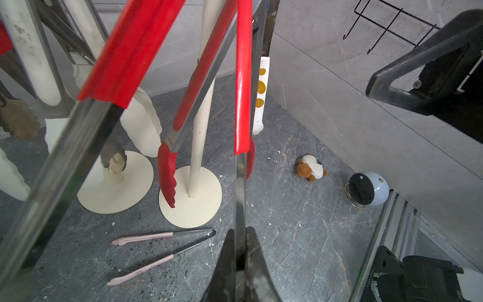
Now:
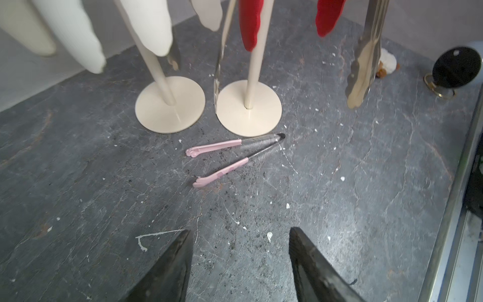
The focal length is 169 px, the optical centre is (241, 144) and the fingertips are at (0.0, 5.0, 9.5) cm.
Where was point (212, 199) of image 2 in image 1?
[125, 299]
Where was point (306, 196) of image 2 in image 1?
out of view
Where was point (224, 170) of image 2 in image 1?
[144, 268]
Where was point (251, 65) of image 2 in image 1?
[192, 161]
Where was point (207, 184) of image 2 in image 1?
[123, 282]
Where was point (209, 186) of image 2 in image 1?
[125, 283]
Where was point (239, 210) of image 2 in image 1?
out of view
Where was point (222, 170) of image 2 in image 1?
[142, 268]
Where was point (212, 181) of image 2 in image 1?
[130, 278]
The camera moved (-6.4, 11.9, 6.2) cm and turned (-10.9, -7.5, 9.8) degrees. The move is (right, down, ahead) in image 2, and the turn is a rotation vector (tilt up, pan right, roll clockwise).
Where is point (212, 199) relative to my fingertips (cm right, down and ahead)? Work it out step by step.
Match in image 1: (125, 299)
Lens distortion: small, but non-square pixels can throw off triangulation
Depth ≈ 27.3 cm
Right of the camera ≈ -4.6 cm
Down from the camera ≈ 8.3 cm
Offset = (right, down, depth) - fingertips = (-4.6, 8.3, 27.3) - (0.0, 5.0, 9.5) = (-4.6, 3.3, 17.8) cm
If I closed now, would that point be between the fingertips? no
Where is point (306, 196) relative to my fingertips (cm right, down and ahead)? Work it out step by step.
Match in image 1: out of view, so can't triangulate
Depth ≈ 28.2 cm
Right of the camera ≈ 10.9 cm
Down from the camera ≈ 8.1 cm
Offset = (right, down, depth) - fingertips = (10.9, 8.1, 28.2) - (0.0, 5.0, 9.5) = (10.9, 3.1, 18.7) cm
If I closed now, would that point be between the fingertips? no
